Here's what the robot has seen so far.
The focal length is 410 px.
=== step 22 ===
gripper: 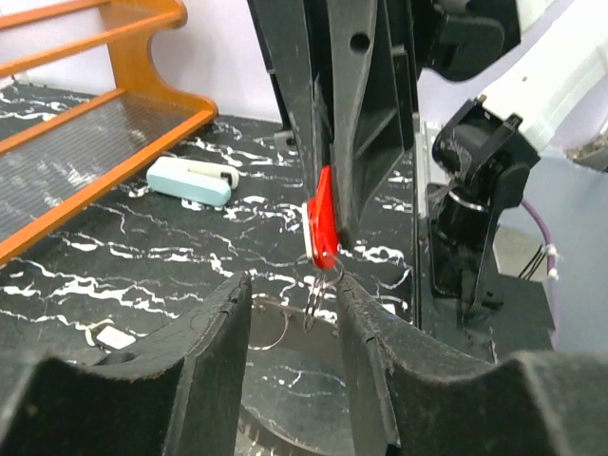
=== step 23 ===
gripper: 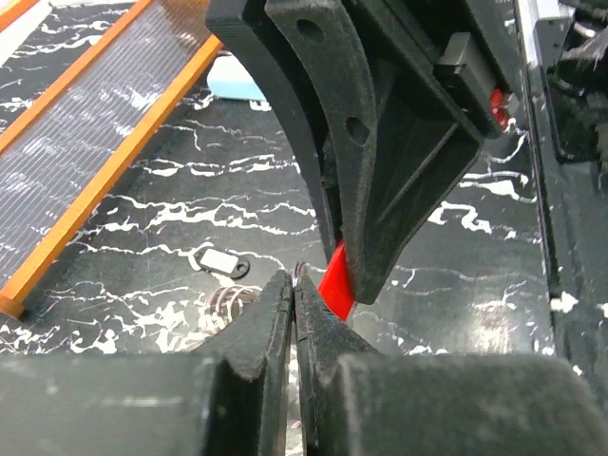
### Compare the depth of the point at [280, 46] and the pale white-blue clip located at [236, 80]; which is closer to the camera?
the point at [280, 46]

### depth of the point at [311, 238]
34.2 cm

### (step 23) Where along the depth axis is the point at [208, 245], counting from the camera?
35.3 cm

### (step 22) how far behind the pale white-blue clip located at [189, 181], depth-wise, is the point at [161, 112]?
16.7 cm

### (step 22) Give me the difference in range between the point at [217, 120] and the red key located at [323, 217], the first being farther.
51.2 cm

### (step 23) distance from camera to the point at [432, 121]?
14.6 cm

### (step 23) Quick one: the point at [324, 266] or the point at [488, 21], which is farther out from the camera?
the point at [324, 266]

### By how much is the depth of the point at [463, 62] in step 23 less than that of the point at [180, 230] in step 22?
33.3 cm

